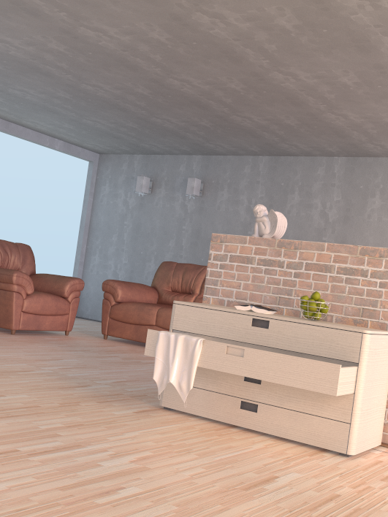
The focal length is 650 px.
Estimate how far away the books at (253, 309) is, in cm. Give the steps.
Endpoints: (234, 305), (276, 312)
Real span ≈ 23.5 cm
Span in the image = √((276 − 234)² + (312 − 305)²) = 43 px
Distance from the camera = focal length × real span ÷ span in the image = 650 × 23.5 ÷ 43 = 355.2 cm
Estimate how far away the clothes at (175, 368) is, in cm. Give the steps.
Endpoints: (201, 337), (185, 406)
Real span ≈ 36.5 cm
Span in the image = √((201 − 185)² + (406 − 337)²) = 71 px
Distance from the camera = focal length × real span ÷ span in the image = 650 × 36.5 ÷ 71 = 334.2 cm
